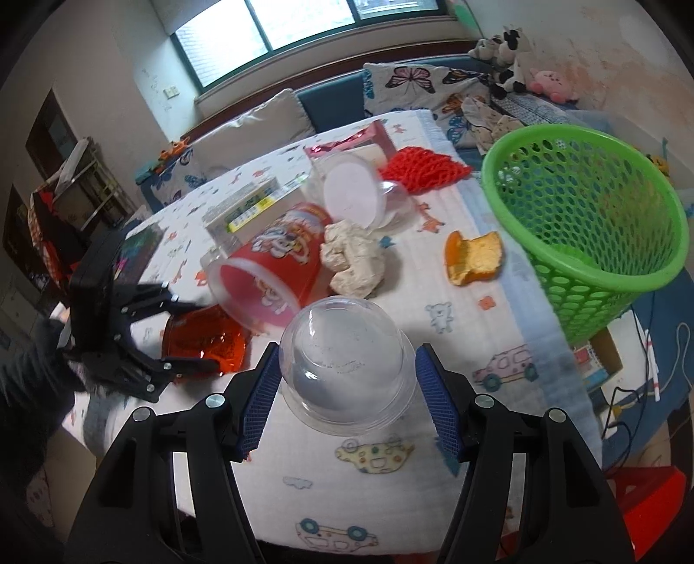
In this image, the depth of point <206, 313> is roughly 24 centimeters.
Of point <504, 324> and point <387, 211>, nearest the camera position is point <504, 324>.
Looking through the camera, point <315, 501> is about 13 centimeters away.
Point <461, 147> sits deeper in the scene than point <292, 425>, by 72 centimeters.
